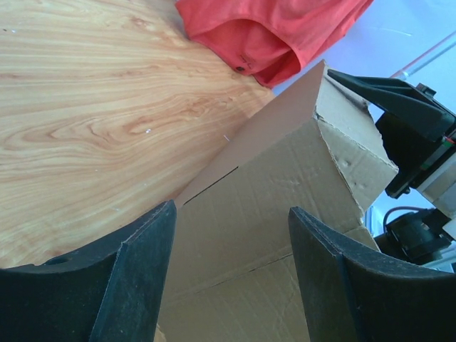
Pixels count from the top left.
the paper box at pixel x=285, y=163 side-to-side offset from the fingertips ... Right: 30 millimeters
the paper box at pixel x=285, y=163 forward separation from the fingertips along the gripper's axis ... 23 millimeters
